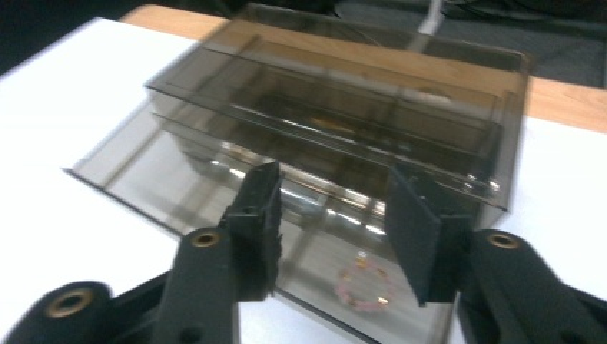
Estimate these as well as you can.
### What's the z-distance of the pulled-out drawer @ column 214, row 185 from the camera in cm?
29.0

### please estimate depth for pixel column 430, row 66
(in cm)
24.0

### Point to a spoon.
No spoon visible

